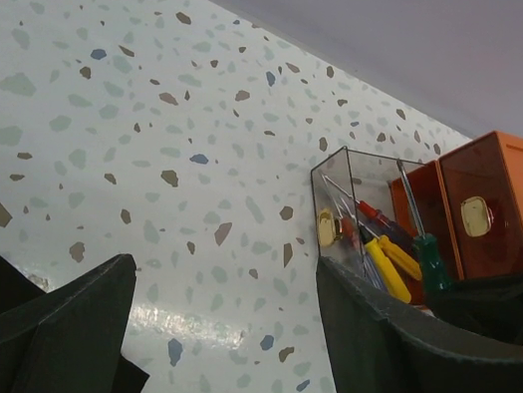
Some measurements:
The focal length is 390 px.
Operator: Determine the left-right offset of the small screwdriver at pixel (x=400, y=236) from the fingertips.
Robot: My estimate is 19.0 cm to the right.
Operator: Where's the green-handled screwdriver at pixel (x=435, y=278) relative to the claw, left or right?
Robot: Right, that's it.
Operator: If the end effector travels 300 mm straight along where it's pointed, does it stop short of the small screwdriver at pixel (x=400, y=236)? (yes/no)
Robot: no
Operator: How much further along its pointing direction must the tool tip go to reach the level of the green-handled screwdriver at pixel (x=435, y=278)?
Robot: That'd be 9.5 cm.
